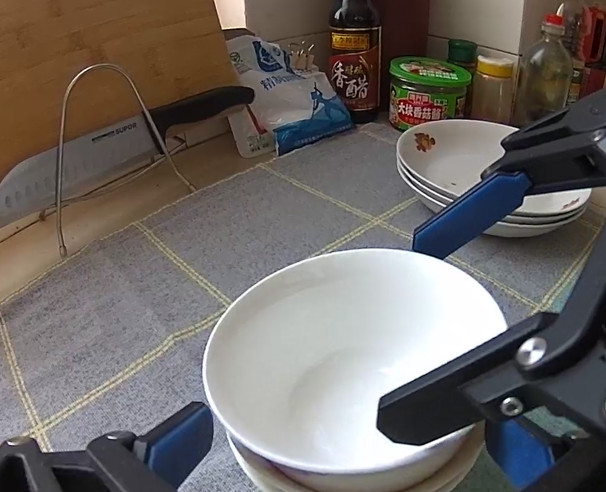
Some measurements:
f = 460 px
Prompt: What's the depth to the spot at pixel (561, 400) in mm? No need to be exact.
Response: approximately 71 mm

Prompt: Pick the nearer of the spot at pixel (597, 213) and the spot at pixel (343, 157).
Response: the spot at pixel (597, 213)

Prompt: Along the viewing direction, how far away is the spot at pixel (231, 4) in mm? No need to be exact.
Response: approximately 540 mm

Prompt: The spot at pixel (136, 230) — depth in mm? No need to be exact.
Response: approximately 401 mm

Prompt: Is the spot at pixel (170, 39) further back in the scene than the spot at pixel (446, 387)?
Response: yes

